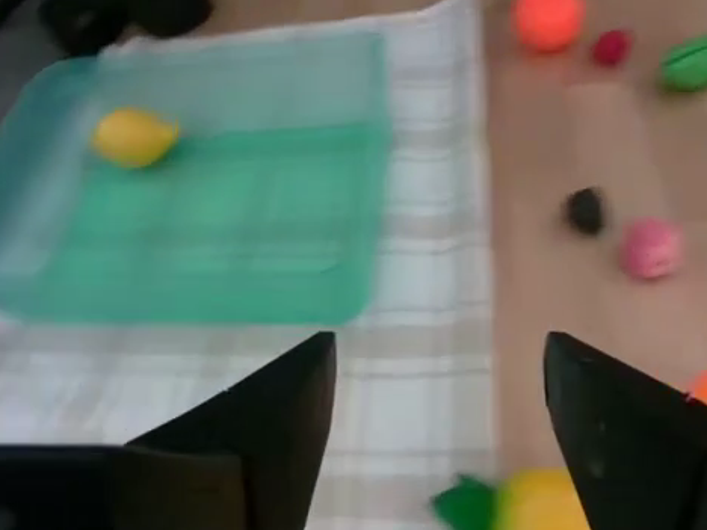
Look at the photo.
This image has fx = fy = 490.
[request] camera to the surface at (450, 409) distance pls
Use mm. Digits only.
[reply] 241
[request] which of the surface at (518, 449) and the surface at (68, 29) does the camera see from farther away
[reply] surface at (68, 29)
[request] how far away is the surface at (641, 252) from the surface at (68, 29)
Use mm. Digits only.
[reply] 573
